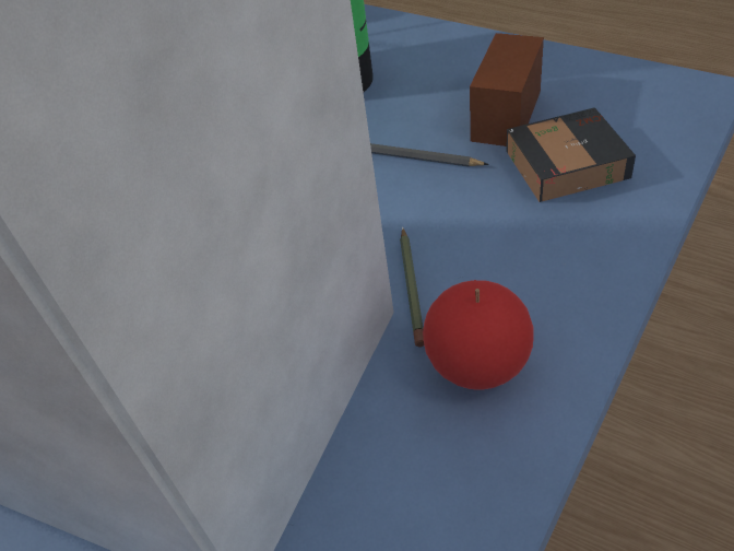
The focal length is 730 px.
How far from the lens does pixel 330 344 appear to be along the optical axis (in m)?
0.437

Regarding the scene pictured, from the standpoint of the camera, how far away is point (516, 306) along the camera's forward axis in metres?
0.451

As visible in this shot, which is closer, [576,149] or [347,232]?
[347,232]

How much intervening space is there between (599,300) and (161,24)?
0.378m

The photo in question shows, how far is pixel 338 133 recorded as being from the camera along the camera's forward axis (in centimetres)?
38.4

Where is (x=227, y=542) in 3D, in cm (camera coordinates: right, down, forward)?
(-6.9, 13.3, 36.8)

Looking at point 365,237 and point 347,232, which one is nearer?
point 347,232

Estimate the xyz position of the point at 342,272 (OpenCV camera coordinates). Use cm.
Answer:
(-1.4, -0.2, 43.0)

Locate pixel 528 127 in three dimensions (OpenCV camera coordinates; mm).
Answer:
(139, -128, 628)

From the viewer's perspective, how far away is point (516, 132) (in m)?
0.625

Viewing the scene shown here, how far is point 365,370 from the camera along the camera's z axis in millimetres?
504

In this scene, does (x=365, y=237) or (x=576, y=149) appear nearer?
(x=365, y=237)

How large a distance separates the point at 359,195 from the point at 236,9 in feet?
0.545

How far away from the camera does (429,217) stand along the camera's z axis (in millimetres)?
602

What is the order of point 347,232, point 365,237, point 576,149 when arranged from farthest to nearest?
point 576,149, point 365,237, point 347,232

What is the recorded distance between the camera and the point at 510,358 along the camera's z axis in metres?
0.443

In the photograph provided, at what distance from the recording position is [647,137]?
640mm

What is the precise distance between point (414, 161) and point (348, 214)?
25.0 cm

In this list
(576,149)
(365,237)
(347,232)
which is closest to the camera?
(347,232)

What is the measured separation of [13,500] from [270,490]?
0.533ft

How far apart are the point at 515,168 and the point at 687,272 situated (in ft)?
3.085

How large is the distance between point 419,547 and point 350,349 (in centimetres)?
12.6

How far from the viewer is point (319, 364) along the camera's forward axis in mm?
428
